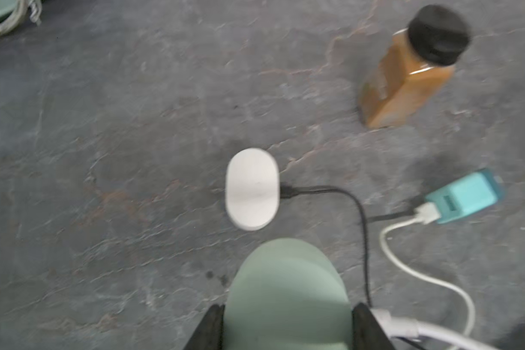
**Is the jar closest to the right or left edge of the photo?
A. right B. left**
A

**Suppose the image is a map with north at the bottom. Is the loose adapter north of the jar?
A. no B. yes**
B

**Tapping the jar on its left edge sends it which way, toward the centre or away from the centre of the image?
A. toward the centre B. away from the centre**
B

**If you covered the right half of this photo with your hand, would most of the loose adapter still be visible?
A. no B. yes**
A

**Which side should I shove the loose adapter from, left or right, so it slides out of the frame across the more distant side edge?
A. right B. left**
A

